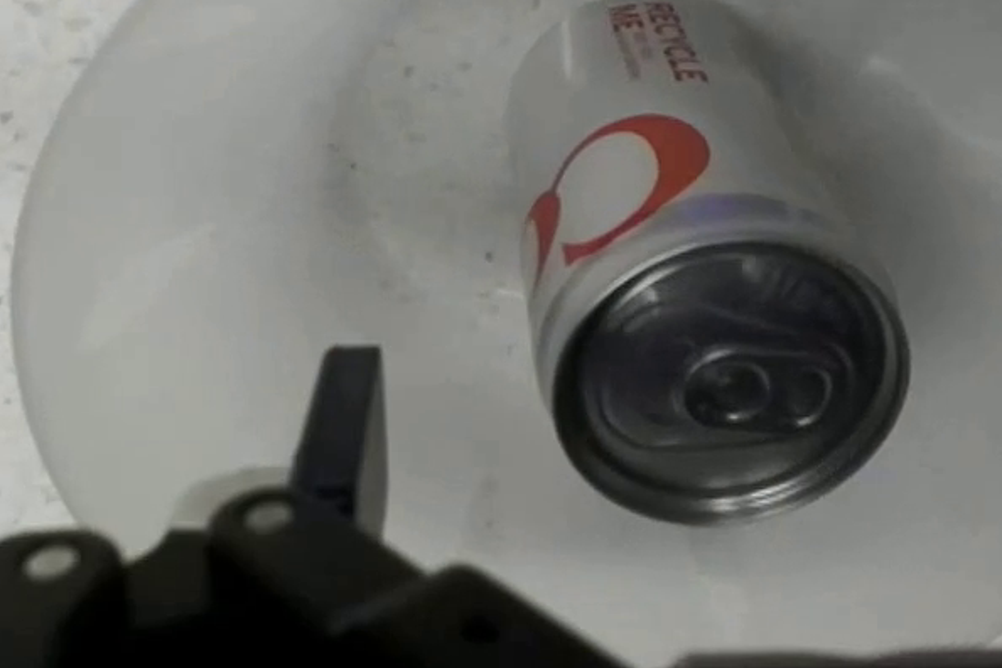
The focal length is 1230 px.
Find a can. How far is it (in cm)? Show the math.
Position in the image: (709, 296)
Opposite edges: (531, 318), (833, 201)
Apparent size = √((833 − 531)² + (318 − 201)²) = 324 px
Physical size ≈ 4.8 cm
Distance from the camera = focal length × physical size ÷ apparent size = 1230 × 4.8 ÷ 324 = 18.2 cm
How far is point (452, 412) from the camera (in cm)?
30.3
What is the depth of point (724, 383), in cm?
18.3
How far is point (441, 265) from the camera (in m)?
0.30
